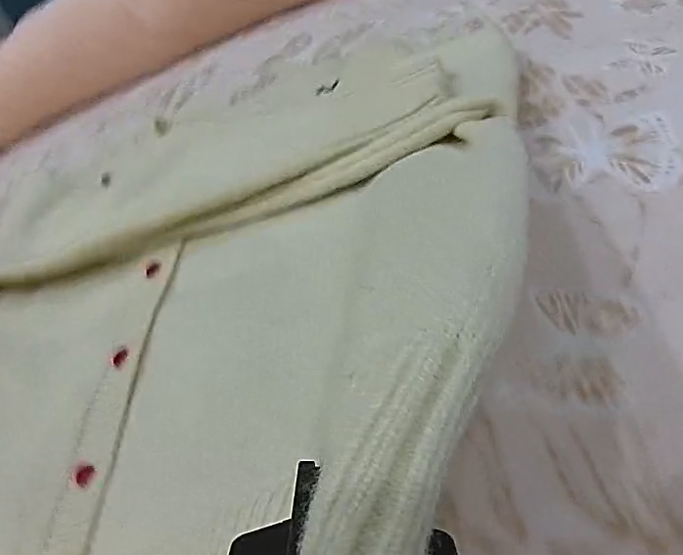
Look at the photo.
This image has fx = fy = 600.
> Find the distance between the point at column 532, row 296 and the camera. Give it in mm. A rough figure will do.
About 269 mm from the camera.
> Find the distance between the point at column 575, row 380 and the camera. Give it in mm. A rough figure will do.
About 228 mm from the camera.
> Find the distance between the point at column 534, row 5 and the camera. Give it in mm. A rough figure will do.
About 549 mm from the camera.
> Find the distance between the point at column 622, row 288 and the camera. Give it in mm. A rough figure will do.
About 254 mm from the camera.
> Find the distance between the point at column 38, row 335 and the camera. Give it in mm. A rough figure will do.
About 379 mm from the camera.
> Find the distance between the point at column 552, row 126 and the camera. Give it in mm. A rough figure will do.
About 369 mm from the camera.
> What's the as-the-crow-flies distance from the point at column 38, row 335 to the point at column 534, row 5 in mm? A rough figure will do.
Just about 535 mm.
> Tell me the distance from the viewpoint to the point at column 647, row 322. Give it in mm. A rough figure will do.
Roughly 235 mm from the viewpoint.
